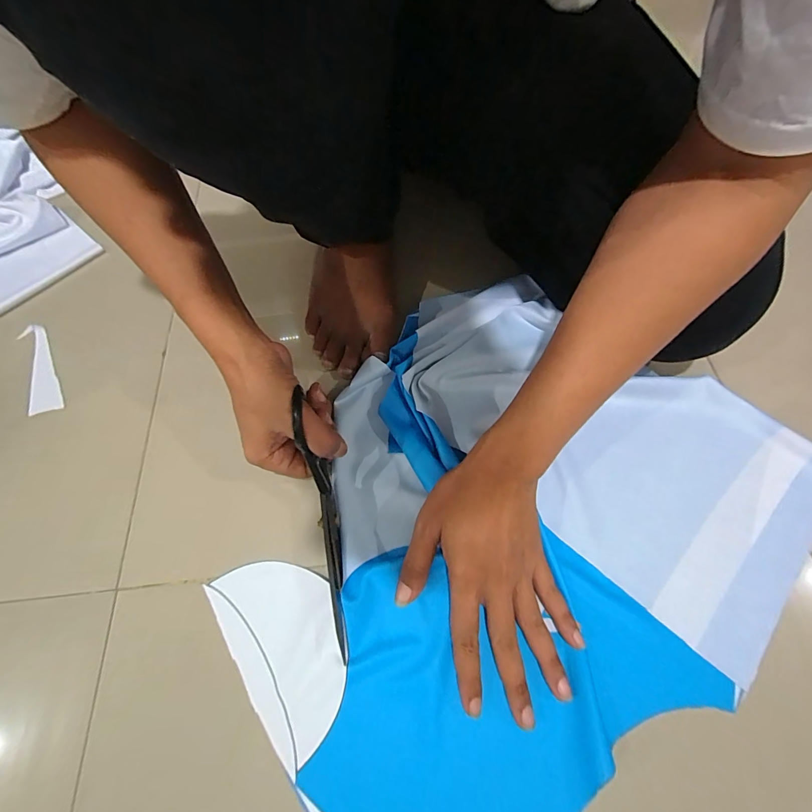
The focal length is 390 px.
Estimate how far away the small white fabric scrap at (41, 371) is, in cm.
44.3
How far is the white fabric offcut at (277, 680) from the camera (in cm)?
31.2
